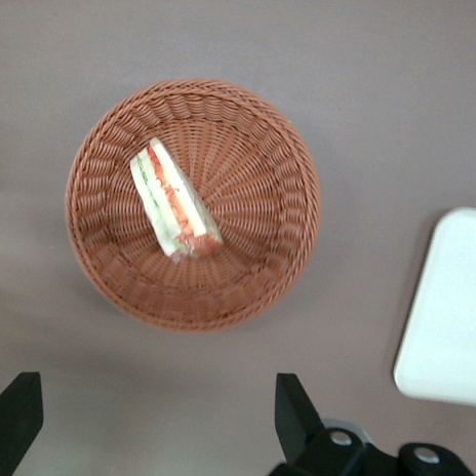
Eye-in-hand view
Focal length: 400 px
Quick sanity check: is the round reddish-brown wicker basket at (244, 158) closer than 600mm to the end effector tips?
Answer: yep
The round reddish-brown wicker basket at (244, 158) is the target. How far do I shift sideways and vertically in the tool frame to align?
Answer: right 79mm, up 110mm
